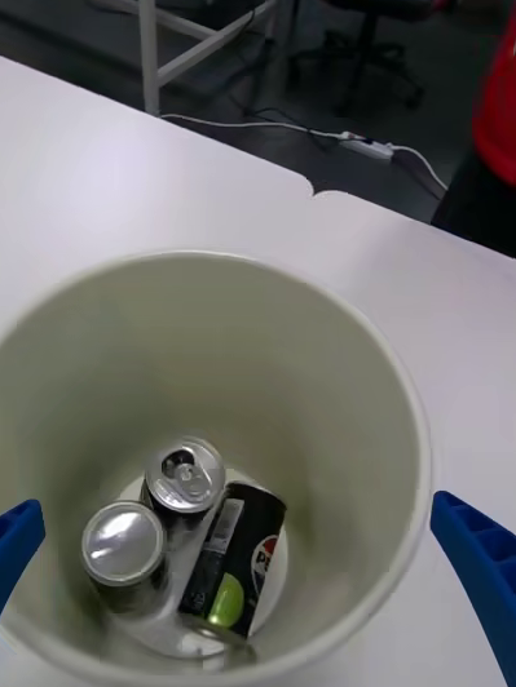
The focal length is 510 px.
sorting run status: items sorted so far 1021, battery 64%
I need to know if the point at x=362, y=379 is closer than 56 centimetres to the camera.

yes

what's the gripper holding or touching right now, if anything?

nothing that i can see

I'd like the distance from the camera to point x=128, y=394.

It's roughly 32.6 centimetres from the lens.

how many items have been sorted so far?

1021 items have been sorted so far.

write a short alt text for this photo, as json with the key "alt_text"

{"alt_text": "three drink cans at the bottom of a pale round container on a white table"}

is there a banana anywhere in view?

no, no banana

